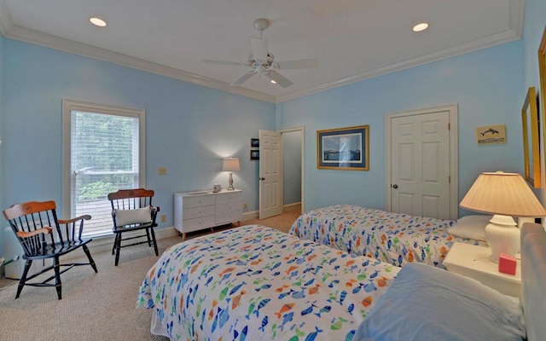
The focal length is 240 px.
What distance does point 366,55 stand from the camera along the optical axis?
3.37m

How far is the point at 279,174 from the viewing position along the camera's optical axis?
5.53 metres

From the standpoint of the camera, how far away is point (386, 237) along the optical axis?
2271 mm

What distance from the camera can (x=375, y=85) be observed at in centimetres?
393

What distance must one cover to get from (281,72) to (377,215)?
272 centimetres

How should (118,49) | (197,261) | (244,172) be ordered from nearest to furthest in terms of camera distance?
1. (197,261)
2. (118,49)
3. (244,172)

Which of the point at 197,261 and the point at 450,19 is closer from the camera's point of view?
the point at 197,261

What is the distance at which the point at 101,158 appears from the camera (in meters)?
3.29

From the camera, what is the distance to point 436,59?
3.28 meters

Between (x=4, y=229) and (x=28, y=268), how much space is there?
2.34 feet

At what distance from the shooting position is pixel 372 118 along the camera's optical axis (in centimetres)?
398

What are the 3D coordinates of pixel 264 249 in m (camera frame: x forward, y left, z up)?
(1.75, 0.07, -0.58)

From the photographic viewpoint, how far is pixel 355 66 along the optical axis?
3746mm

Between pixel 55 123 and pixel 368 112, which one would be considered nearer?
pixel 55 123

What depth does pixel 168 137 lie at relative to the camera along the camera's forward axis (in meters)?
3.90

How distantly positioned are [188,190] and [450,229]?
3723 millimetres

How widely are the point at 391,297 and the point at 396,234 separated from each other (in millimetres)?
1548

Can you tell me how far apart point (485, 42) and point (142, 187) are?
4998 millimetres

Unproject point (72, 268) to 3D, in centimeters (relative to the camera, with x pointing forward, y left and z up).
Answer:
(275, 234, -114)

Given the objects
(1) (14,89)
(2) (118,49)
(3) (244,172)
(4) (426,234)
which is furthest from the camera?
(3) (244,172)

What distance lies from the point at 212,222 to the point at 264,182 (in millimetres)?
1535

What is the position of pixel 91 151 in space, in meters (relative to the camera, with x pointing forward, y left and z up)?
(3.21, 2.46, 0.26)

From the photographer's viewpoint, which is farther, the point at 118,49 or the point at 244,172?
the point at 244,172
